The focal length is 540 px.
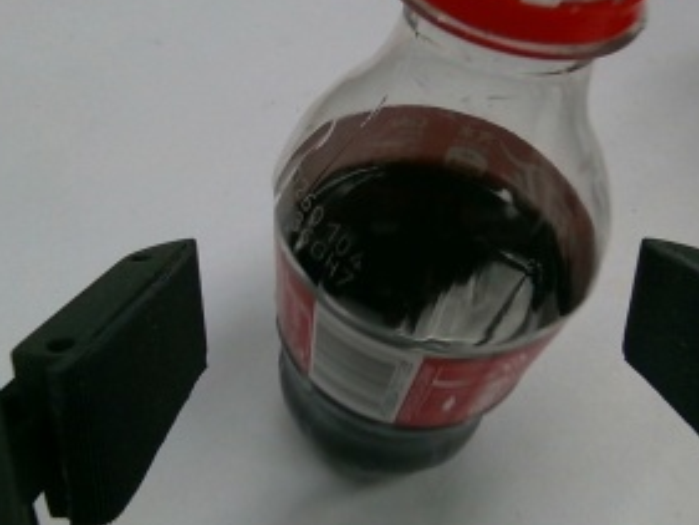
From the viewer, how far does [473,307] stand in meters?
0.11

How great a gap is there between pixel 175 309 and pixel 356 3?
10.87 inches

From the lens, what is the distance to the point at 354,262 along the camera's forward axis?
0.11m

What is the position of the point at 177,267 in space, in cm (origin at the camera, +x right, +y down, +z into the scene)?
(-2.9, 0.1, 9.4)

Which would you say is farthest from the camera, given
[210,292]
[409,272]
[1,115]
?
[1,115]

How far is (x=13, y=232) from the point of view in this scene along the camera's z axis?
209 millimetres

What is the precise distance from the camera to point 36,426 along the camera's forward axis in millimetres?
70

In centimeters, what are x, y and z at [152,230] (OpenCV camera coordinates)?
(-7.6, -1.3, 21.5)

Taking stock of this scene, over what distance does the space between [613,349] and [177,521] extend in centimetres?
16.1

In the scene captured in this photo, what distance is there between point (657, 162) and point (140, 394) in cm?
26.7

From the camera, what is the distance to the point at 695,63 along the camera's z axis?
31.4cm

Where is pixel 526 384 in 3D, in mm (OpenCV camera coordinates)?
(63, 44, 190)

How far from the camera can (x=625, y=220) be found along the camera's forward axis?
238 mm

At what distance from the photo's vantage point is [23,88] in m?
0.25

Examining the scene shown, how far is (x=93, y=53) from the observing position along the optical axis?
0.890ft

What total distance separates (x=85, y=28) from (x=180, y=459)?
0.23 metres

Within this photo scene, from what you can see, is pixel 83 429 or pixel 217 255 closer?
pixel 83 429

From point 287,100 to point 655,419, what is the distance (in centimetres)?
20.8

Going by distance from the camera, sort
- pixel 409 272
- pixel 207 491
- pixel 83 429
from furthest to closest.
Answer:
pixel 207 491 → pixel 409 272 → pixel 83 429

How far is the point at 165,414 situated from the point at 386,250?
5.1 centimetres

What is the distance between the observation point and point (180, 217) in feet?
0.72

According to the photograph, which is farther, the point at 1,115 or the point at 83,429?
the point at 1,115
